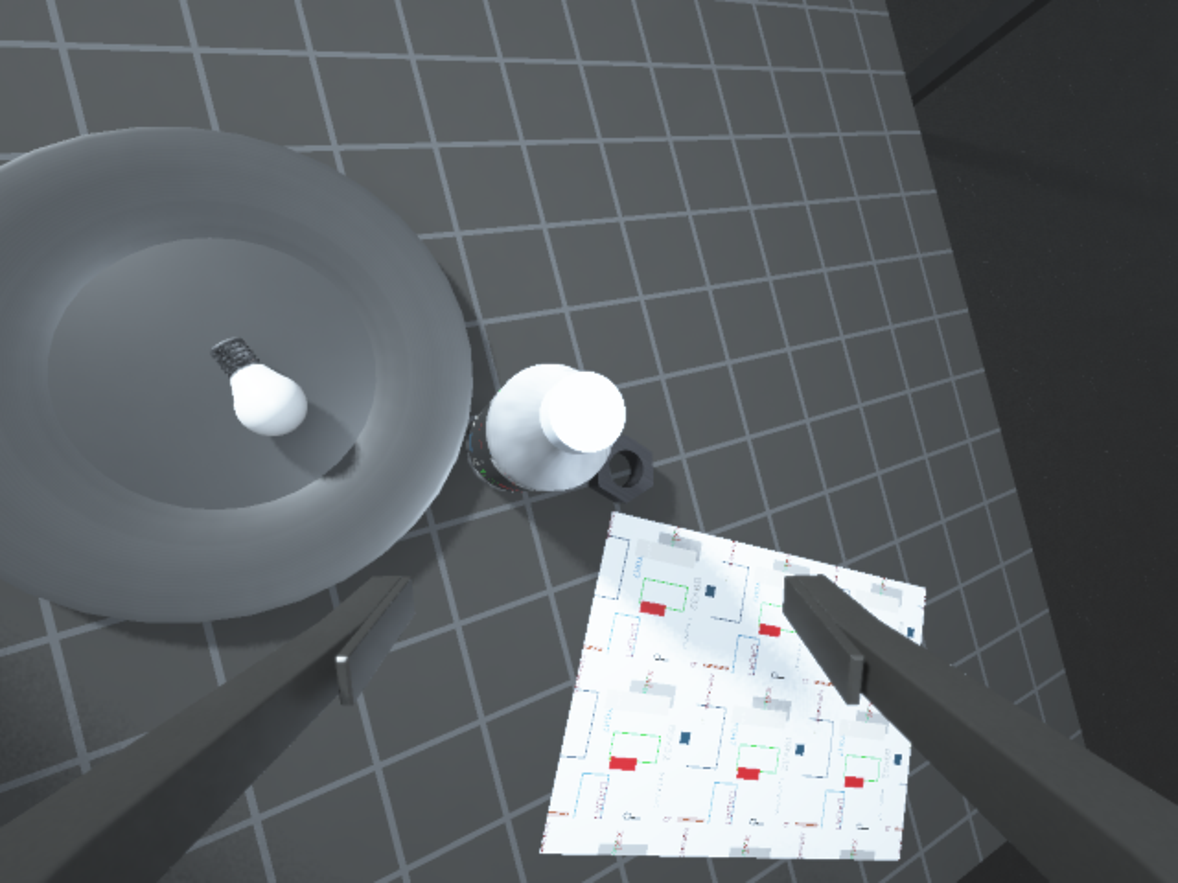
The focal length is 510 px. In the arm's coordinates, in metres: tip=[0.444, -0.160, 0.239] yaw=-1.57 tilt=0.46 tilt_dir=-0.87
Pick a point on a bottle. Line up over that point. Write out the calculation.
Bottle: pixel (525, 438)
Going straight down, the gripper lands at: (480, 532)
Error right in the image ≈ 0.002 m
Error up in the image ≈ 0.047 m
Image right, in the arm's axes = (cos(yaw), sin(yaw)) = (cos(-1.57), sin(-1.57)) = (0.001, -1.000)
Image up, in the arm's axes = (-sin(yaw), cos(yaw)) = (1.000, 0.001)
Move = error right * image right + error up * image up = 0.002 * (0.001, -1.000) + 0.047 * (1.000, 0.001) = (0.047, -0.002) m
New position = tip + move = (0.444, -0.160) + (0.047, -0.002) = (0.491, -0.162) m
Length of the move = sqrt(0.047^2 + (-0.002)^2) = 0.047 m
Already lined up (within 0.02 m)? 0.047 >= 0.02, so no
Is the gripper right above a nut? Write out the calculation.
Nut: pixel (635, 475)
Going straight down, the gripper lands at: (480, 532)
Error right in the image ≈ 0.102 m
Error up in the image ≈ 0.036 m
Image right, in the arm's axes = (cos(yaw), sin(yaw)) = (cos(-1.57), sin(-1.57)) = (0.001, -1.000)
Image up, in the arm's axes = (-sin(yaw), cos(yaw)) = (1.000, 0.001)
Move = error right * image right + error up * image up = 0.102 * (0.001, -1.000) + 0.036 * (1.000, 0.001) = (0.036, -0.102) m
New position = tip + move = (0.444, -0.160) + (0.036, -0.102) = (0.480, -0.262) m
Length of the move = sqrt(0.036^2 + (-0.102)^2) = 0.108 m
Lined up (within 0.02 m)? 0.108 >= 0.02, so no
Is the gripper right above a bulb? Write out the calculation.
Bulb: pixel (260, 390)
Going straight down, the gripper lands at: (480, 532)
Error right in the image ≈ -0.112 m
Error up in the image ≈ 0.075 m
Image right, in the arm's axes = (cos(yaw), sin(yaw)) = (cos(-1.57), sin(-1.57)) = (0.001, -1.000)
Image up, in the arm's axes = (-sin(yaw), cos(yaw)) = (1.000, 0.001)
Move = error right * image right + error up * image up = -0.112 * (0.001, -1.000) + 0.075 * (1.000, 0.001) = (0.075, 0.112) m
New position = tip + move = (0.444, -0.160) + (0.075, 0.112) = (0.519, -0.048) m
Length of the move = sqrt(0.075^2 + 0.112^2) = 0.135 m
Lined up (within 0.02 m)? 0.135 >= 0.02, so no
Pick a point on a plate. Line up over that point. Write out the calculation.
Plate: pixel (150, 403)
Going straight down, the gripper lands at: (480, 532)
Error right in the image ≈ -0.168 m
Error up in the image ≈ 0.071 m
Image right, in the arm's axes = (cos(yaw), sin(yaw)) = (cos(-1.57), sin(-1.57)) = (0.001, -1.000)
Image up, in the arm's axes = (-sin(yaw), cos(yaw)) = (1.000, 0.001)
Move = error right * image right + error up * image up = -0.168 * (0.001, -1.000) + 0.071 * (1.000, 0.001) = (0.071, 0.168) m
New position = tip + move = (0.444, -0.160) + (0.071, 0.168) = (0.515, 0.008) m
Length of the move = sqrt(0.071^2 + 0.168^2) = 0.182 m
Already lined up (within 0.02 m)? 0.182 >= 0.02, so no
